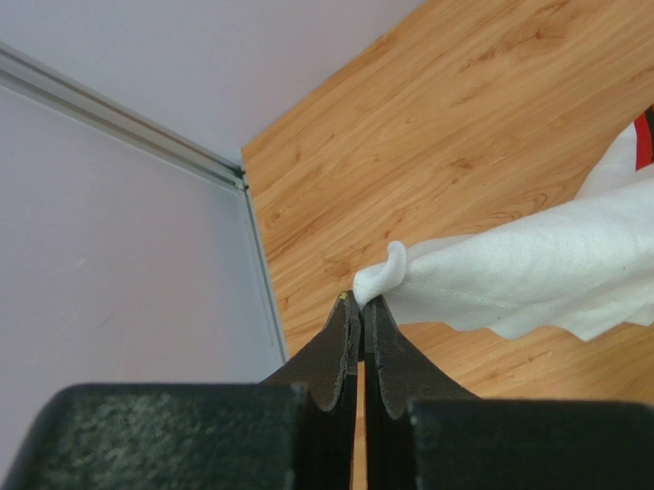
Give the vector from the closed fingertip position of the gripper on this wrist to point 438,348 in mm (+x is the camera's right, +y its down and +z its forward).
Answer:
(100, 84, 286)

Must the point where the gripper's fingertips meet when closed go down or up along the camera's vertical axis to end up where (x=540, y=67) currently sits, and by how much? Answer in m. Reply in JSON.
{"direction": "up", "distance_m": 0.207}

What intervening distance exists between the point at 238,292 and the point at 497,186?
372 mm

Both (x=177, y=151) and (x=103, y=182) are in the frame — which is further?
(x=177, y=151)

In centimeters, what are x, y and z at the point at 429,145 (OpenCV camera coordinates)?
(11.9, -11.4, 50.2)

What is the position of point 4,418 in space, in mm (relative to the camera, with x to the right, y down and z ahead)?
(-240, 130, 349)

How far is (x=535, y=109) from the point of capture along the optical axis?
435mm

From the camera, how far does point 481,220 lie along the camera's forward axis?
0.44 metres

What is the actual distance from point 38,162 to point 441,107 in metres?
0.44

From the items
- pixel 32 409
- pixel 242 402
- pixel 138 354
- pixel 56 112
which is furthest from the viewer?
pixel 56 112

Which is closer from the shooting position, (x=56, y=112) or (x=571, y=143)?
(x=571, y=143)

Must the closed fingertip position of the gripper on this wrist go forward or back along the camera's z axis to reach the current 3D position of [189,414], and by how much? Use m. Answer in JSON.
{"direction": "back", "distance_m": 0.116}

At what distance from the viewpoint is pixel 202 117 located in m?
0.64

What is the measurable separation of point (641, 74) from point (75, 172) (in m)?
0.59

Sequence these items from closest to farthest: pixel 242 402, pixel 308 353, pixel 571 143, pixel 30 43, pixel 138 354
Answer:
pixel 242 402
pixel 308 353
pixel 571 143
pixel 138 354
pixel 30 43

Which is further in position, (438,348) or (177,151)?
(177,151)

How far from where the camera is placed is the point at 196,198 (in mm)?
663

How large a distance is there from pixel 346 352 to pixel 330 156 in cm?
51.7

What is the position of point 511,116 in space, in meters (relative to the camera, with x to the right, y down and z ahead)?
(0.194, -0.136, 0.449)

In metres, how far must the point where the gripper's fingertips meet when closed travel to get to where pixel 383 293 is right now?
0.009

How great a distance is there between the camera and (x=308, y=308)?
547 mm

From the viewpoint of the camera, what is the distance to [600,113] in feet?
1.30

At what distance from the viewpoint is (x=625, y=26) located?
0.40 meters

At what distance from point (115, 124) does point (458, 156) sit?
0.43 m

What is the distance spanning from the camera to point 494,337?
403 mm

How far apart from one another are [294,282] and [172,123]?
0.28m

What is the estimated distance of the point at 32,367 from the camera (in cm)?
38.2
